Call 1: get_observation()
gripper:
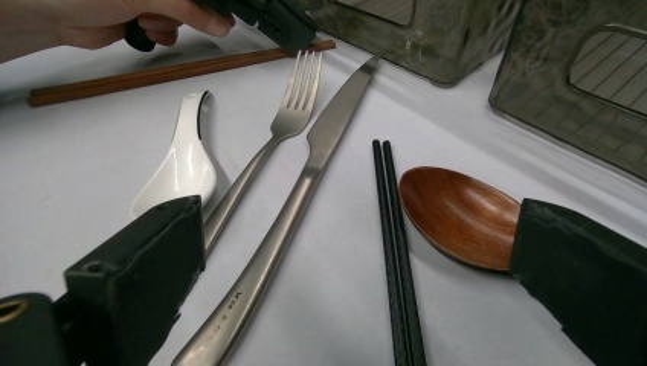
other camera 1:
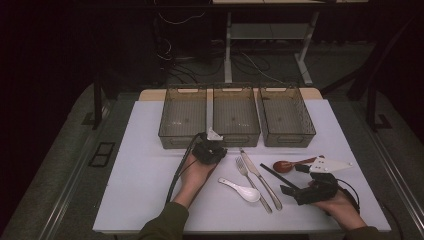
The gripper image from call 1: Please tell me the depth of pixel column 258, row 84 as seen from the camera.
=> 24.9 cm
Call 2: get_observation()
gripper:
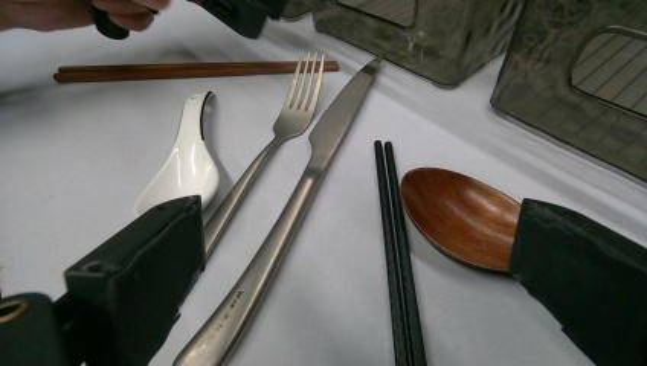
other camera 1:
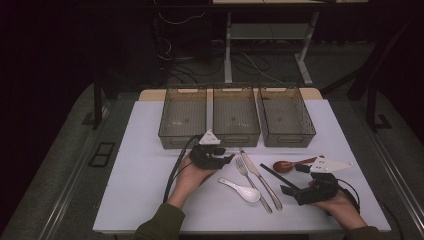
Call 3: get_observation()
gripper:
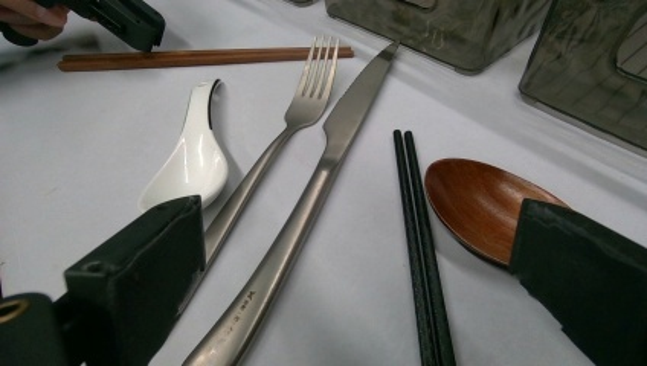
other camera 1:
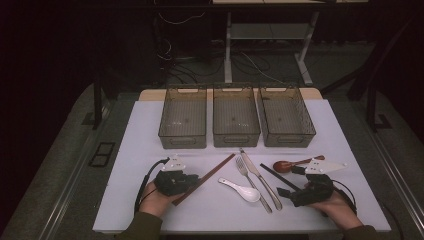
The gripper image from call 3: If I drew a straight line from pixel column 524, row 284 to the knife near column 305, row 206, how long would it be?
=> 9.3 cm
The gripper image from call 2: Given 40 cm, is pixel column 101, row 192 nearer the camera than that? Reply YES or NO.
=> YES
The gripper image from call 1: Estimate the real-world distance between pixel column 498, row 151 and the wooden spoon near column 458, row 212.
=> 5.6 cm
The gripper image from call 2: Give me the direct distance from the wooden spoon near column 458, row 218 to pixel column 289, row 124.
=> 11.8 cm
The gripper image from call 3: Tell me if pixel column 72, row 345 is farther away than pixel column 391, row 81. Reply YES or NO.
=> NO
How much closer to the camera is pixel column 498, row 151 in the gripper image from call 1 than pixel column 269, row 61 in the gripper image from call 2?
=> 8.5 cm
